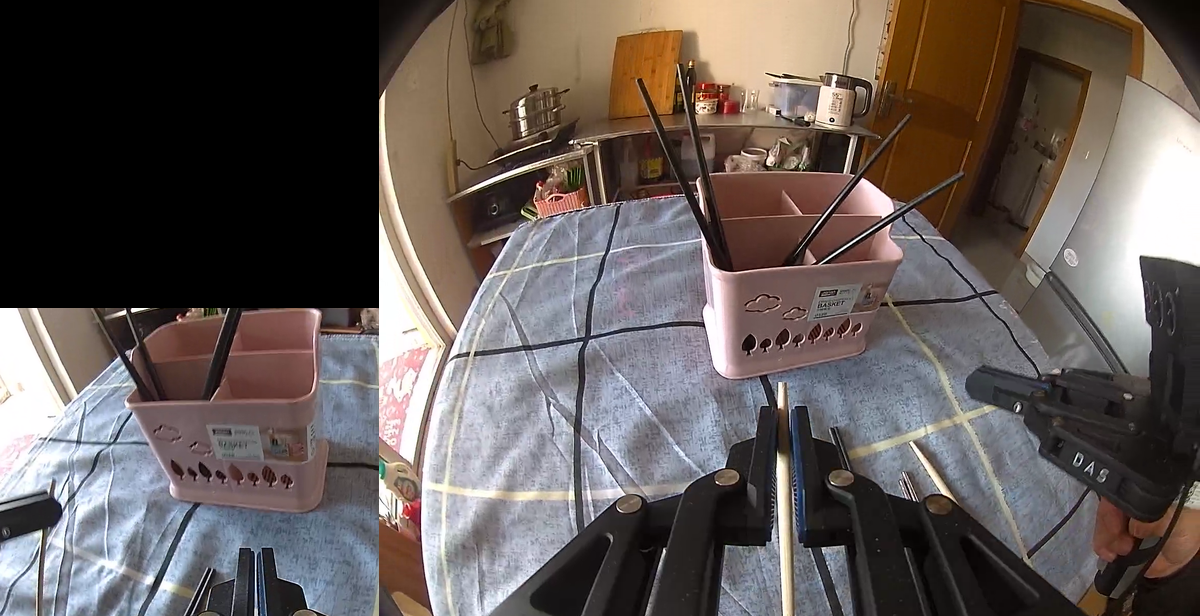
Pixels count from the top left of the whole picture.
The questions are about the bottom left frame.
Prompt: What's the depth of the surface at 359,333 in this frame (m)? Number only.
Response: 1.162

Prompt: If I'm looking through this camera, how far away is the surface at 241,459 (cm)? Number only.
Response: 23.4

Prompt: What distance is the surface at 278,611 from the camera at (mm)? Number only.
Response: 77

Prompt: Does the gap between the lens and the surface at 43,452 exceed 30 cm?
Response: Yes

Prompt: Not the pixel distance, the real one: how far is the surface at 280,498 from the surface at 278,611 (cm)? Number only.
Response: 17.5

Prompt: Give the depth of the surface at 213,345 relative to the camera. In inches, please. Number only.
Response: 10.5

